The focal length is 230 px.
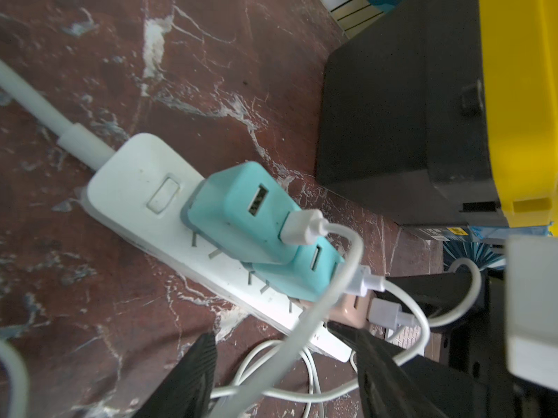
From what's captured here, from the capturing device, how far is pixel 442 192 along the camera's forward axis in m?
0.152

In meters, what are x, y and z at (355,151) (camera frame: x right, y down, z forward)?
(0.064, -0.045, 0.194)

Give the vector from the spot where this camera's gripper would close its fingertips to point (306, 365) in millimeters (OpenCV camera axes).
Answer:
(22, 80, 111)

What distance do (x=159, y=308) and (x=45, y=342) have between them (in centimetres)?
4.4

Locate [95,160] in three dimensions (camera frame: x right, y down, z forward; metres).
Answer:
(-0.081, -0.020, 0.106)

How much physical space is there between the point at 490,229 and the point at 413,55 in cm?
17.5

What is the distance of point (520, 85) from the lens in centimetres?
11.4

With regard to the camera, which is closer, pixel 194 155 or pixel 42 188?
pixel 42 188

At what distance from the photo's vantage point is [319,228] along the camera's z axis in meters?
0.090

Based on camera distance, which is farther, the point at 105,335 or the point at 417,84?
the point at 417,84

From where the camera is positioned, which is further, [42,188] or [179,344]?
[179,344]

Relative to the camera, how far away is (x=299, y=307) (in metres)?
0.166

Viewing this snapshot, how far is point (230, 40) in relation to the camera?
173mm

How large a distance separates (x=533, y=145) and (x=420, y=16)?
0.125 m

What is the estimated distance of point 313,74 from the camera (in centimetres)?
24.1

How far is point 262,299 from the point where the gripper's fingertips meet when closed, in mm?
51

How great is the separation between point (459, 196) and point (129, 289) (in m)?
0.209

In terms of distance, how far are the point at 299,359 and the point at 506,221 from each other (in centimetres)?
20.8

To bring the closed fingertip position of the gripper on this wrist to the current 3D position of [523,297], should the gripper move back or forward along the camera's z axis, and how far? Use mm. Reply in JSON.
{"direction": "back", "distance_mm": 36}

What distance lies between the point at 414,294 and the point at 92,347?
168mm

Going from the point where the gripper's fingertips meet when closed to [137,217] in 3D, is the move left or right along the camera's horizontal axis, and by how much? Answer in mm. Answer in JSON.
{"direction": "left", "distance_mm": 64}

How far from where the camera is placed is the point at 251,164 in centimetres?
9.4

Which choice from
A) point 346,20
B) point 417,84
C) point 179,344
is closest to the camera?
point 179,344

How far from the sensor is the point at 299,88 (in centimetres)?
22.4

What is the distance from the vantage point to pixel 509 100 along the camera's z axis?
0.116 m

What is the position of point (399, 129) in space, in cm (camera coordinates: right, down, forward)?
(8.7, -5.3, 16.6)

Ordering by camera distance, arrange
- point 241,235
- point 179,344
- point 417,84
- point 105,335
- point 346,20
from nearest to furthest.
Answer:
point 241,235, point 105,335, point 179,344, point 417,84, point 346,20
